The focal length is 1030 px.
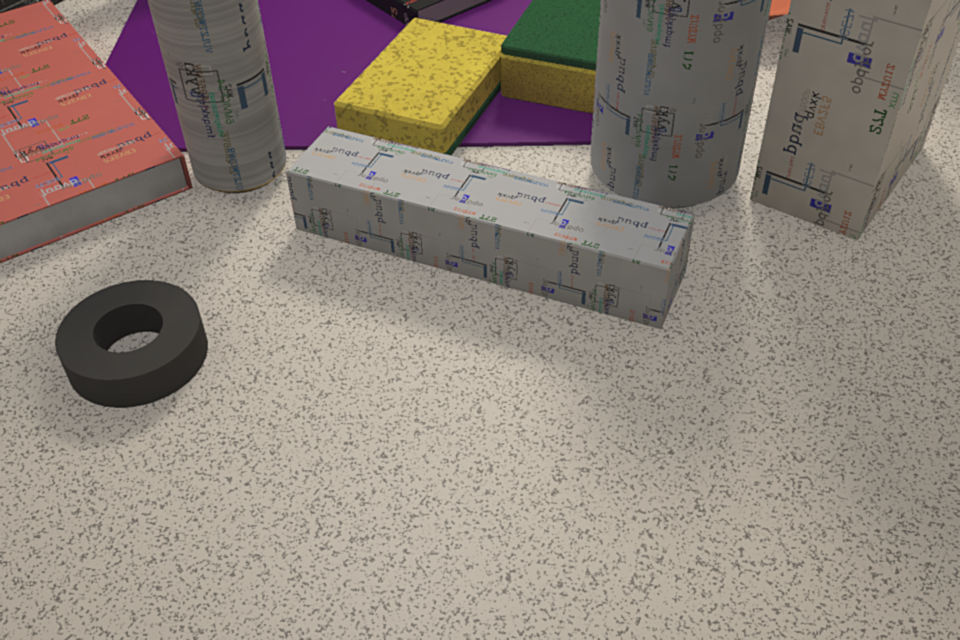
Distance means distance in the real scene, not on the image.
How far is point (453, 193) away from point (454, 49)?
158 mm

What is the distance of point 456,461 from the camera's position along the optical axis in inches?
17.48

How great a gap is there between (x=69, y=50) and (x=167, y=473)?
342mm

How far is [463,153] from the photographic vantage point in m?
0.606

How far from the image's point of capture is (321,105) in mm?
640

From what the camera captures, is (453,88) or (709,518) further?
(453,88)

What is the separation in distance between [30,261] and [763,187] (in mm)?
392

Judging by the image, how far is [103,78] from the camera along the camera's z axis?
2.065 feet

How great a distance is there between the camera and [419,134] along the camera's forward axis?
58.4 cm

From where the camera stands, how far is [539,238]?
0.490 m

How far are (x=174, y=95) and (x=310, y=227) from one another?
9.8cm

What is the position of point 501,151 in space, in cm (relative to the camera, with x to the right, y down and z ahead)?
(1.3, -9.9, 60.6)

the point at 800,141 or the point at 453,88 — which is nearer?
the point at 800,141

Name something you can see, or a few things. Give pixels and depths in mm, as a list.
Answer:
- sponge (425,87): 604 mm
- box (494,224): 497 mm

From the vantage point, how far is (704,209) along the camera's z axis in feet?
1.850

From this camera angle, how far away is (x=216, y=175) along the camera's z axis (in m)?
0.565

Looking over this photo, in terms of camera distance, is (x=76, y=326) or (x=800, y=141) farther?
(x=800, y=141)

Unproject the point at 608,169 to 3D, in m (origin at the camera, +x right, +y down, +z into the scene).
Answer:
(0.069, -0.081, 0.557)
